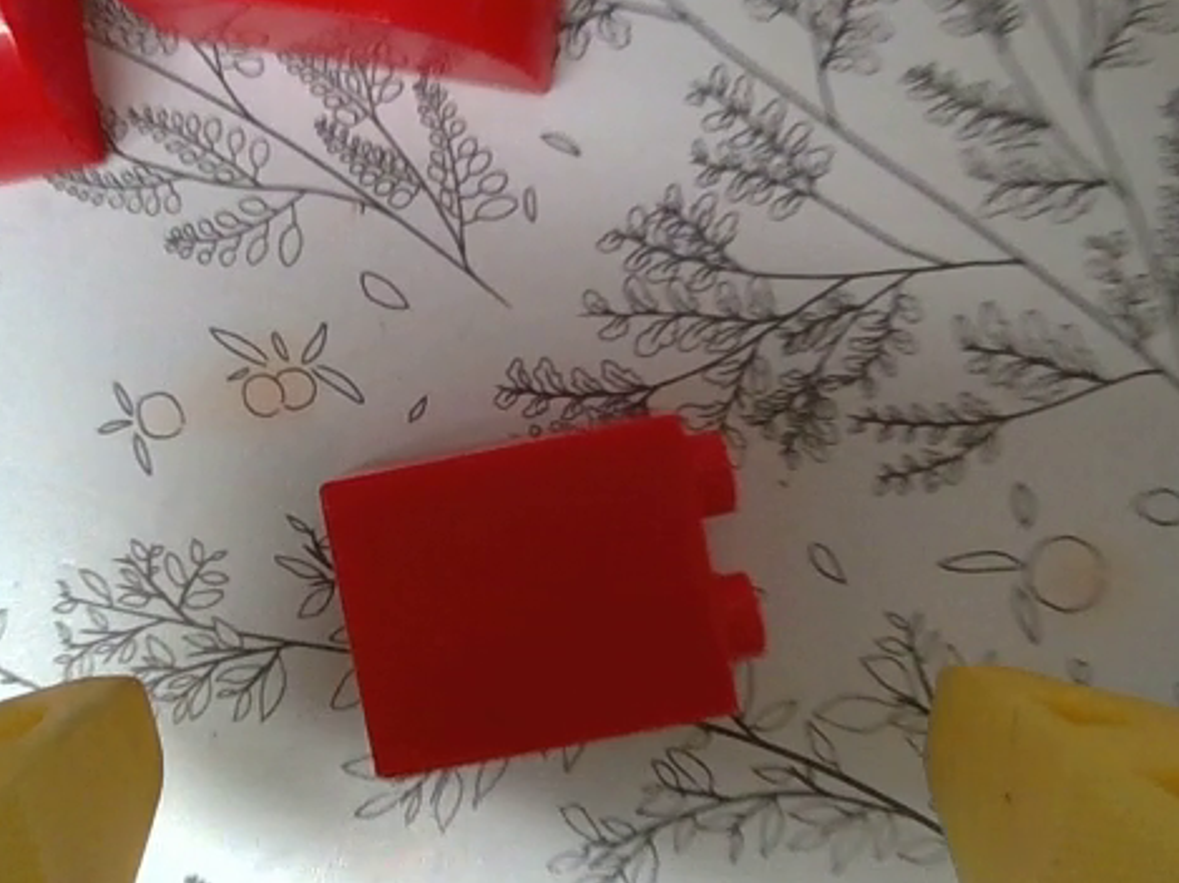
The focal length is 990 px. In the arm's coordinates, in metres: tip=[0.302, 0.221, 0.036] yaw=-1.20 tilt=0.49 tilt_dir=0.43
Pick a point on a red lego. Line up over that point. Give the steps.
Red lego: pixel (534, 597)
Spot straight below the gripper: (546, 699)
Offset right in the picture: about -0.001 m
Offset up in the picture: about 0.010 m
Picture right, in the arm's axes = (cos(yaw), sin(yaw)) = (cos(-1.20), sin(-1.20)) = (0.362, -0.932)
Picture up, in the arm's axes = (-sin(yaw), cos(yaw)) = (0.932, 0.362)
Move = offset right * picture right + offset up * picture up = -0.001 * (0.362, -0.932) + 0.010 * (0.932, 0.362) = (0.009, 0.005) m
Goal = tip + move = (0.302, 0.221) + (0.009, 0.005) = (0.311, 0.226) m
Length of the move = sqrt(0.009^2 + 0.005^2) = 0.010 m
Already lined up (within 0.02 m)? 0.010 < 0.02, so yes
